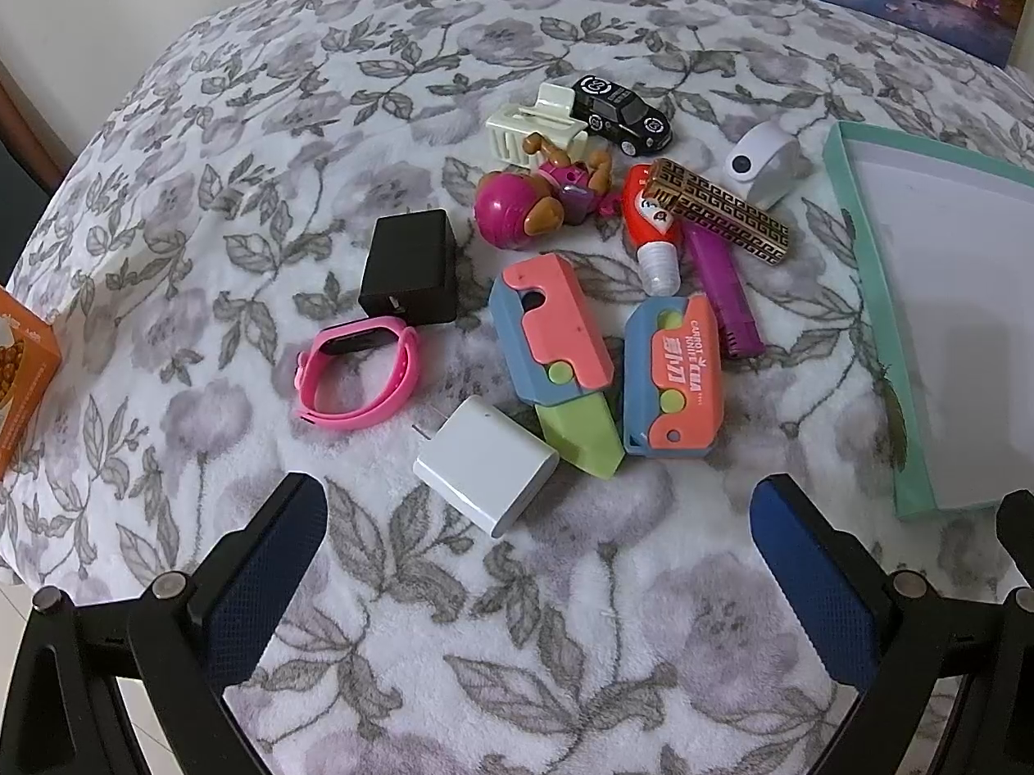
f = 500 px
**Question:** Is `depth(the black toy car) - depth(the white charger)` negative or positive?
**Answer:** positive

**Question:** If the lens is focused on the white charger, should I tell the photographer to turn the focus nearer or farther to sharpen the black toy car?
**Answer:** farther

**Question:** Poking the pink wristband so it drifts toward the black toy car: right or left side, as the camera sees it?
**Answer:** left

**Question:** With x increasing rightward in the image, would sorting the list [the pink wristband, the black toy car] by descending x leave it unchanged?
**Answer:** no

